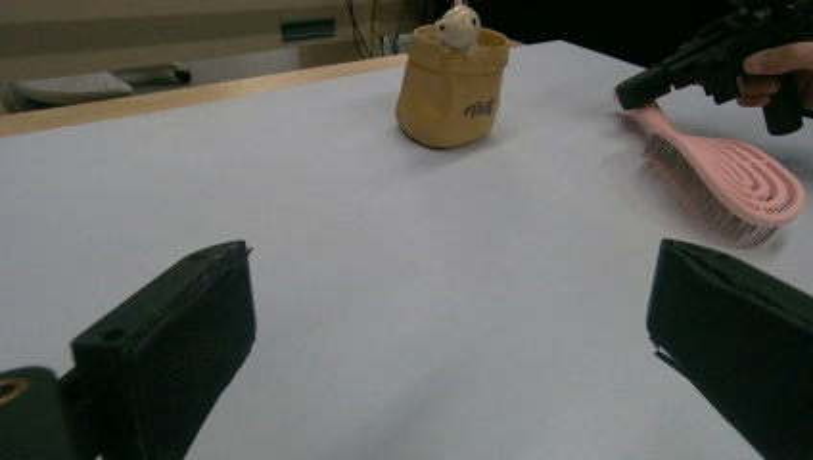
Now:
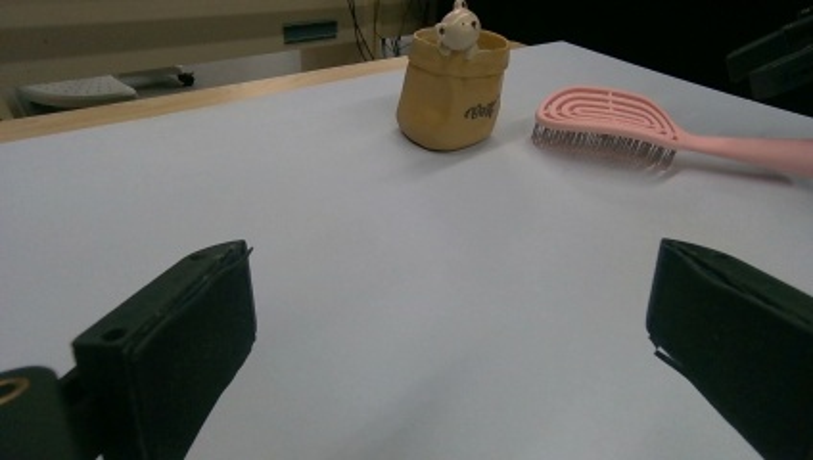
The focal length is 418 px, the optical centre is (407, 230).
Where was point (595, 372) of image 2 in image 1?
[595, 371]
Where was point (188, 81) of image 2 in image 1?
[185, 78]
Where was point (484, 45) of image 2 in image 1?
[483, 42]
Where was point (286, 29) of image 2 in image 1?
[284, 27]
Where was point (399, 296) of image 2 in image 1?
[399, 294]
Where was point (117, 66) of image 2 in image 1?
[113, 62]
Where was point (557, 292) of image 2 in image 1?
[556, 290]
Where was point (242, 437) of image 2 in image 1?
[241, 436]
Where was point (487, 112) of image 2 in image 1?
[487, 109]
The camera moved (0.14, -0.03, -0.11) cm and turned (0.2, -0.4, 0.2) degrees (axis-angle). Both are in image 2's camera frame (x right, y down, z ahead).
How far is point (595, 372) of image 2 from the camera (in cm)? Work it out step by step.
In image 1: (595, 371)
Lens distortion: small
Without the rotation = (595, 371) rotated by (-0.2, 0.4, -0.2) degrees = (599, 372)
Disparity in x = 599 - 595 = 4 px, too small to triangulate
Depth: about 18.3 cm
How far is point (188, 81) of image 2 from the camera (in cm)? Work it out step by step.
In image 1: (185, 78)
Lens distortion: small
Without the rotation = (185, 78) rotated by (-0.2, 0.4, -0.2) degrees = (188, 81)
Disparity in x = 188 - 188 = 0 px, too small to triangulate
Depth: about 189.7 cm
